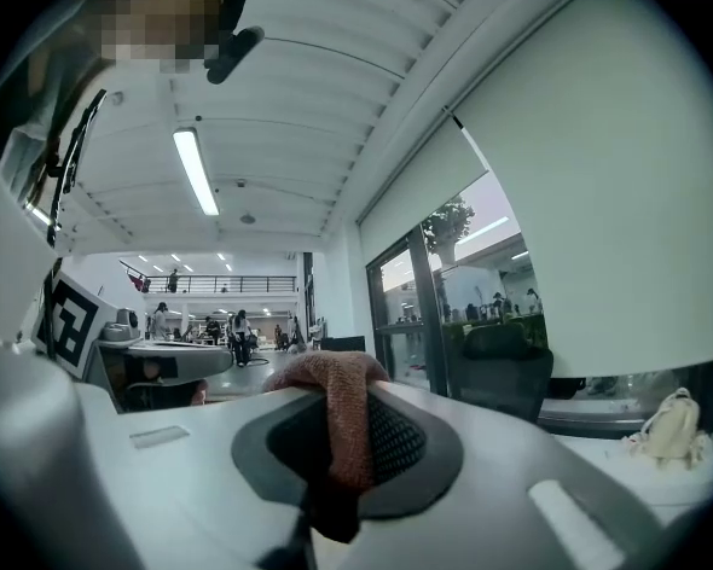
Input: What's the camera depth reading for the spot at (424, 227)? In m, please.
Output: 1.46
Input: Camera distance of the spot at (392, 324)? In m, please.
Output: 1.98
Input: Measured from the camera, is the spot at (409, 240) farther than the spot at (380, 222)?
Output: no
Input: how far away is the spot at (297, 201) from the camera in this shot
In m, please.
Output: 2.43
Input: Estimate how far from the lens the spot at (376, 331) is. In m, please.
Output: 2.22
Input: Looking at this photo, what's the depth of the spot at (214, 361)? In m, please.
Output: 0.14
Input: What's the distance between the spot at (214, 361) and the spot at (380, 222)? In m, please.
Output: 2.09
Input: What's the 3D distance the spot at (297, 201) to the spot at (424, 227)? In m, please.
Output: 1.86
